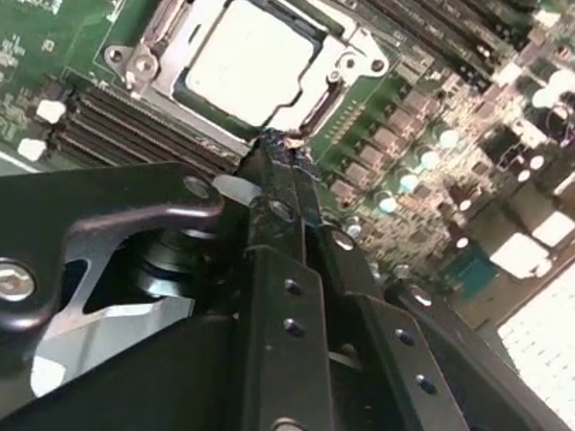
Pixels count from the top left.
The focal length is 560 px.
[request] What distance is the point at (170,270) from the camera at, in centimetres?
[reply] 10.8 centimetres
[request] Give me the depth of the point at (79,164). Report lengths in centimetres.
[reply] 24.9 centimetres
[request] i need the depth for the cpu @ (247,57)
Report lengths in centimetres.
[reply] 22.3 centimetres
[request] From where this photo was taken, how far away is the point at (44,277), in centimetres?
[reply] 7.0 centimetres
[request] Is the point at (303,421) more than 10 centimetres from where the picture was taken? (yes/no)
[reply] no
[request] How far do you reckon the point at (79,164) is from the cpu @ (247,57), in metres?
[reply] 0.092 metres
